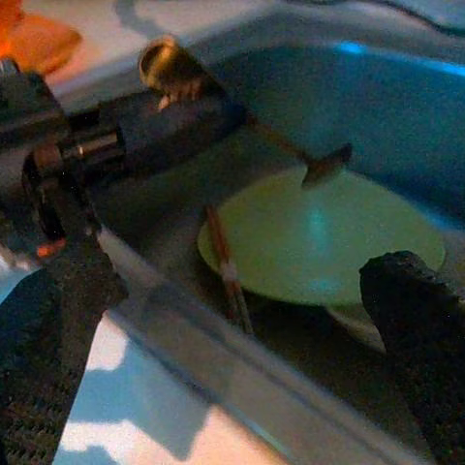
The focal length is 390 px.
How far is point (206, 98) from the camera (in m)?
0.157
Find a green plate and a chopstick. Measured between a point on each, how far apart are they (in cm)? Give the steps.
Green plate: pixel (300, 244), depth ≈ 37.5 cm
Chopstick: pixel (238, 309), depth ≈ 33.2 cm
Offset in the image plane ≈ 8.4 cm
Depth offset = 37.5 - 33.2 = 4.3 cm
Distance = √(offset in the image plane² + depth offset²) = √(8.4² + 4.3²) = 9.4 cm
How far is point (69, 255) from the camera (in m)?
0.090
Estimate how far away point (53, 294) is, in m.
0.073
